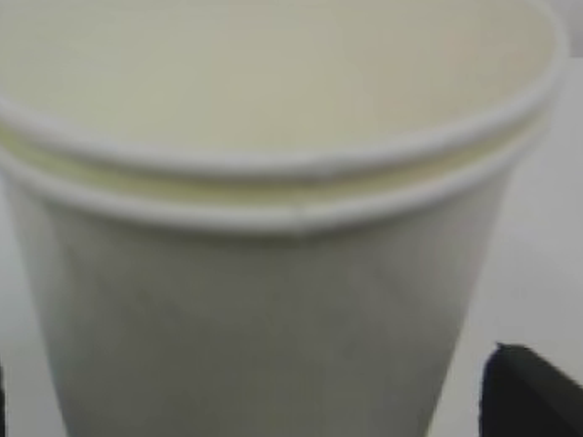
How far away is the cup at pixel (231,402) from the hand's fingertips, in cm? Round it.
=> 4
